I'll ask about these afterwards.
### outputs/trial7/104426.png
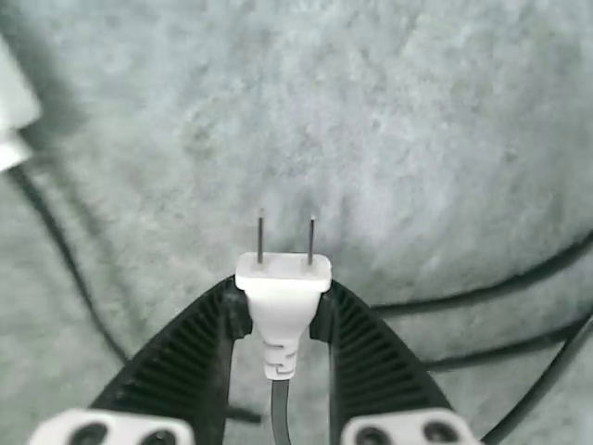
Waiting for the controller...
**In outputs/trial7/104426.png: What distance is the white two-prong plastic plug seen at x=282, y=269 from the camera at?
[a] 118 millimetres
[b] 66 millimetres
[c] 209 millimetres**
[a]

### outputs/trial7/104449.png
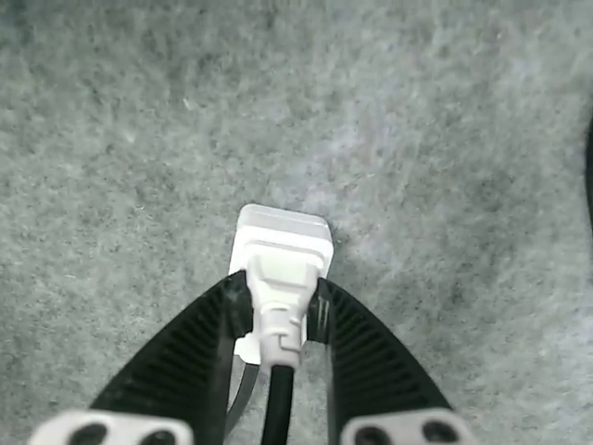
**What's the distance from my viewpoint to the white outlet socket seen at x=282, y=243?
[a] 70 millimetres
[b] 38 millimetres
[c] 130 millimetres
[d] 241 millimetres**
[c]

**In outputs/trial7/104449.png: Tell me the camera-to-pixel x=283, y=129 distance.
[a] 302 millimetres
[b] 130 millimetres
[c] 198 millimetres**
[b]

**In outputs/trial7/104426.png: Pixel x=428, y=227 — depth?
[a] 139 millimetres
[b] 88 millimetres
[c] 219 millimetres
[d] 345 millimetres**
[a]

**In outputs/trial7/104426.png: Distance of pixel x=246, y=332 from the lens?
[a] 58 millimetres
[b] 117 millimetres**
[b]

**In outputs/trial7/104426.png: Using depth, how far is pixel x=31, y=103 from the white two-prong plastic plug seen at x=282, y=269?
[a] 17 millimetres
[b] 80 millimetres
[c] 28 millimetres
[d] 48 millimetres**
[b]

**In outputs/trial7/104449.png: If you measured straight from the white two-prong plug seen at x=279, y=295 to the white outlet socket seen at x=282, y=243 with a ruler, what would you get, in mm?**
17 millimetres.

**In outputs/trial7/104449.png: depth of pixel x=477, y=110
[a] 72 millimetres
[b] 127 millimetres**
[b]

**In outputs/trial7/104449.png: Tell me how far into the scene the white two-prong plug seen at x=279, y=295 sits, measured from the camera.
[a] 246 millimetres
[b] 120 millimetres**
[b]

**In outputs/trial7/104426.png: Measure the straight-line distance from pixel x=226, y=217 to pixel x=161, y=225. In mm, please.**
20 millimetres.

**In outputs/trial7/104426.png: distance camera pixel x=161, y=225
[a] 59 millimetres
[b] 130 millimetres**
[b]

